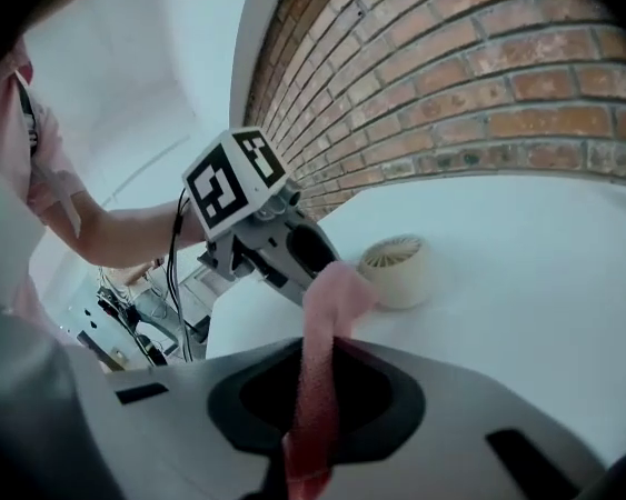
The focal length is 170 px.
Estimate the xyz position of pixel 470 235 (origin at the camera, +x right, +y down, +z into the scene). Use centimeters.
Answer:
(18.9, -1.9, 15.5)

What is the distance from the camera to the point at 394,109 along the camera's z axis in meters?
0.303

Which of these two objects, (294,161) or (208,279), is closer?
(294,161)

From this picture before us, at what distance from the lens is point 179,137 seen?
1.561 m

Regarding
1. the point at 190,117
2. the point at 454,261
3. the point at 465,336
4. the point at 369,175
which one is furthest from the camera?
the point at 190,117

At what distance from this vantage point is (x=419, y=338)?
4.23 inches

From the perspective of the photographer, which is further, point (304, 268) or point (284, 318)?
point (284, 318)

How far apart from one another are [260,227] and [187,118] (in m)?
2.659

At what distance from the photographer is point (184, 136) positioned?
1577mm

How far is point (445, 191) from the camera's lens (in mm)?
267

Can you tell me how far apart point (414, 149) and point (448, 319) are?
15.79 inches

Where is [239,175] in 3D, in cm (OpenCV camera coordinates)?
(-5.0, -5.1, 10.4)

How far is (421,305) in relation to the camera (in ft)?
0.425

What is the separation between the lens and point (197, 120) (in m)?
1.582

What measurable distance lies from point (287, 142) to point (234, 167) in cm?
83.7

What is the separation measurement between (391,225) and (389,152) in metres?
0.263

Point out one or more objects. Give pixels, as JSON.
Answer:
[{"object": "cloth", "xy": [323, 350]}, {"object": "fan", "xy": [396, 269]}]

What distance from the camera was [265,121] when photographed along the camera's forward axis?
795mm
